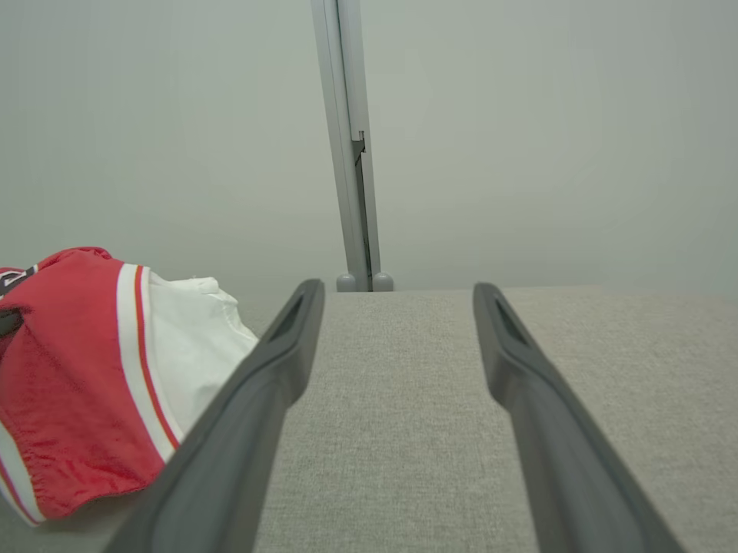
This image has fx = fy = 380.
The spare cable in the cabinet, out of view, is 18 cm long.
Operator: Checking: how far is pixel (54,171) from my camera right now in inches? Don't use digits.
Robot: twenty-eight inches
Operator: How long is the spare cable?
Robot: 18 cm
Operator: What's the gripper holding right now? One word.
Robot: Nothing
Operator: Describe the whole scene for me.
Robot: Two grey gripper fingers reach in from the bottom over a light grey fabric-like surface. Red and white fabric with striped trim lies bunched up on the left. Behind it all is a plain pale wall or panel with a metal post near the middle.
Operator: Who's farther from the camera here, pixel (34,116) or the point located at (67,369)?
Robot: pixel (34,116)
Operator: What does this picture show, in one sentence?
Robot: An open grey gripper over a grey textured surface, with crumpled red and white cloth at the left and a pale panel behind.
